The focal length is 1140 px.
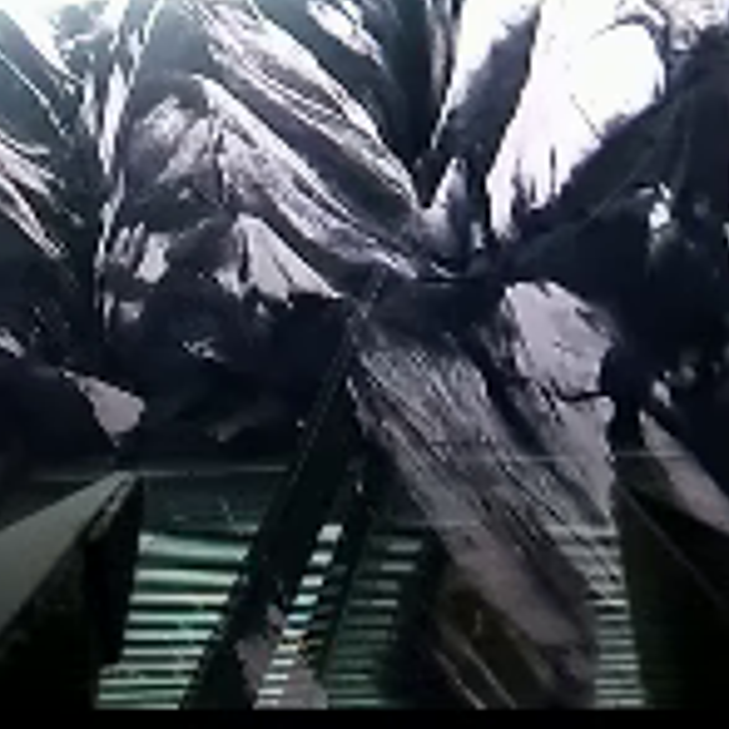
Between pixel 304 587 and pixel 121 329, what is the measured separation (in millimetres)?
101

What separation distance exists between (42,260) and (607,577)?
181 mm

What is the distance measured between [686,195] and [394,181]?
0.220ft

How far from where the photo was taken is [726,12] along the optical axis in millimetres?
234

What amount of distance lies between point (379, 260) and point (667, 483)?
9.8 centimetres

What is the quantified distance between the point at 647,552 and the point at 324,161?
147 millimetres

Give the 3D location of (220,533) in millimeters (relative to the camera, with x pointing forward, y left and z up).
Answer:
(342, 43, -51)

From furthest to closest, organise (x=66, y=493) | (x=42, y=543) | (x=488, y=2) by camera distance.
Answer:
(x=66, y=493) → (x=488, y=2) → (x=42, y=543)

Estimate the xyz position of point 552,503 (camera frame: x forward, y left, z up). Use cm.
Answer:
(31.5, -5.2, -3.8)

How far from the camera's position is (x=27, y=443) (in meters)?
0.345

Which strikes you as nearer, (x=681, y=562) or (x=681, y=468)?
(x=681, y=562)

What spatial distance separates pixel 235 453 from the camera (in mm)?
329

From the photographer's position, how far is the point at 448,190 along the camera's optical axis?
0.269 m

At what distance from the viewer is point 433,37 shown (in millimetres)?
249

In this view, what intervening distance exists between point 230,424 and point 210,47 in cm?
11.0

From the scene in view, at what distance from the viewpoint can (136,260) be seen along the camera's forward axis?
0.299 metres

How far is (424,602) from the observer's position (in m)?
0.347

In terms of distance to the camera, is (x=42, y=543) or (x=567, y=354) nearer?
(x=42, y=543)

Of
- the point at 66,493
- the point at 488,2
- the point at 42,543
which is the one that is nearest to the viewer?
the point at 42,543

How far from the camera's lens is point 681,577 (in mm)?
143

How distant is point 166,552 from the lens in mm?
354

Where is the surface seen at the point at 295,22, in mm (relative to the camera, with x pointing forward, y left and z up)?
(254, 16, 77)
